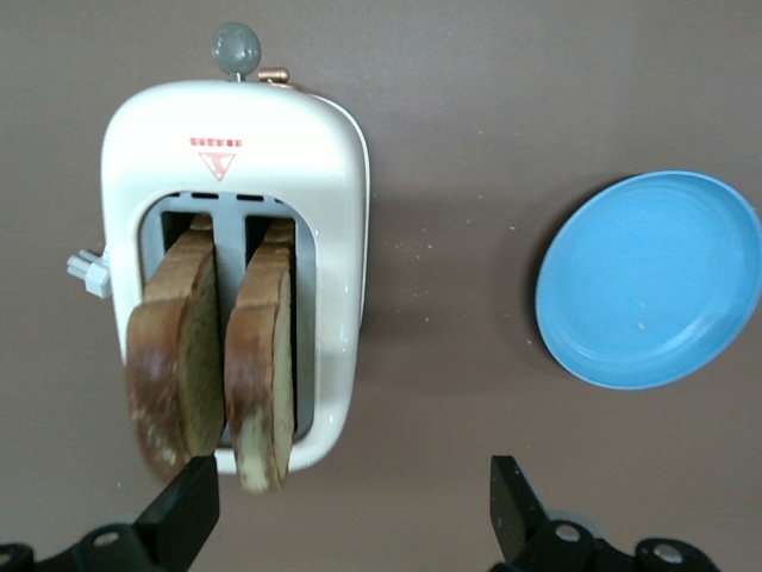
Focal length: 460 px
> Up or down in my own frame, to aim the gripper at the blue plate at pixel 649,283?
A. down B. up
B.
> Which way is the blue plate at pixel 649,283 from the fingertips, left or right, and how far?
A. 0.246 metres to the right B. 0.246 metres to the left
A.
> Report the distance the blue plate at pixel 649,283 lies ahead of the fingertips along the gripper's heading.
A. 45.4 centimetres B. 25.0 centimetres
B.
